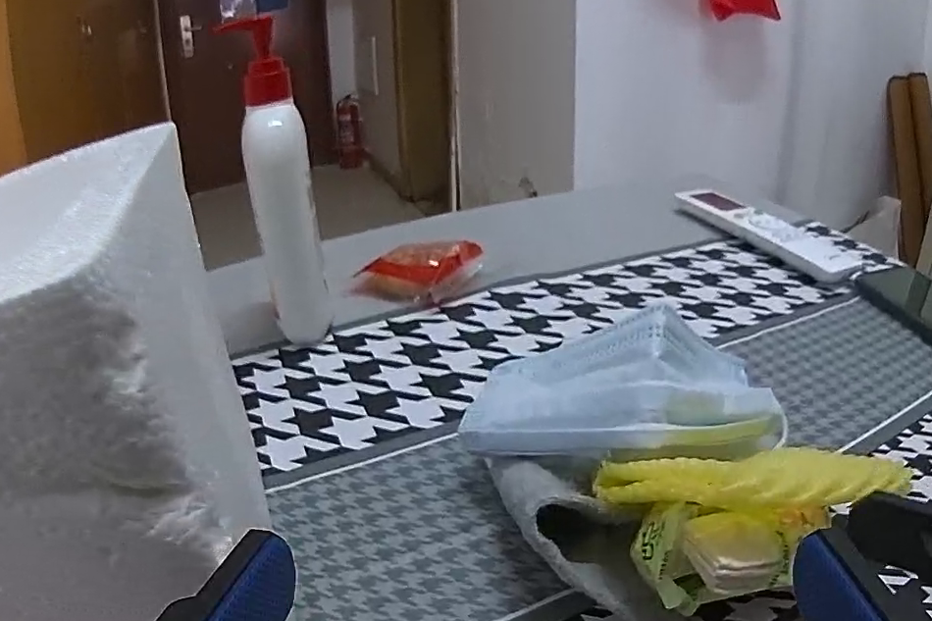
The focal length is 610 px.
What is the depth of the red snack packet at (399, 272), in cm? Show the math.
Physical span ≈ 8.2 cm
Endpoints: (357, 275), (473, 269)
Apparent span = √((473 − 357)² + (275 − 269)²) = 116 px
Depth = focal length × physical span / apparent span = 610 × 8.2 / 116 = 43.1 cm
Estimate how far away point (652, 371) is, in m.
0.199
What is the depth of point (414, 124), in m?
2.640
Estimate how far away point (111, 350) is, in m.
0.083
